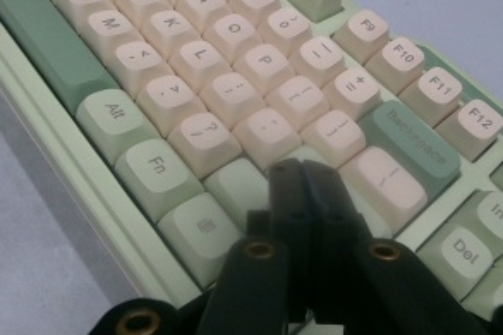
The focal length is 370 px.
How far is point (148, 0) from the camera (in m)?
0.14
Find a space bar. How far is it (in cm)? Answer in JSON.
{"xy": [76, 74], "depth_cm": 11.9}
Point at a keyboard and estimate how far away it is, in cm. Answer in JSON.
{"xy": [182, 79], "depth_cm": 13.2}
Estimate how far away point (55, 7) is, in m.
0.14
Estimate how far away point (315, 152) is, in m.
0.12
